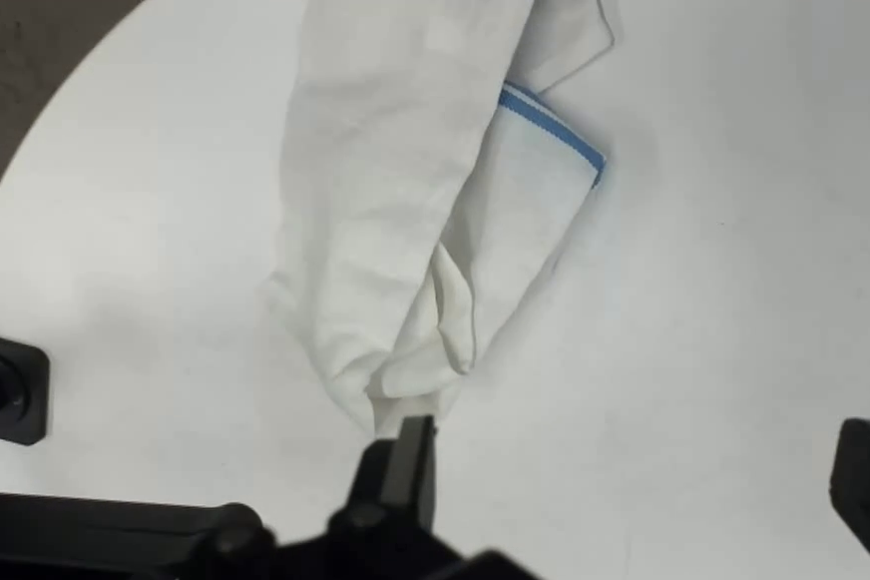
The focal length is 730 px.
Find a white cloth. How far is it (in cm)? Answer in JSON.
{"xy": [437, 173], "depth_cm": 45.0}
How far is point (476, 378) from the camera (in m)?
0.483
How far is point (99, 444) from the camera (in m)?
0.545
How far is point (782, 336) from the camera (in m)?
0.447
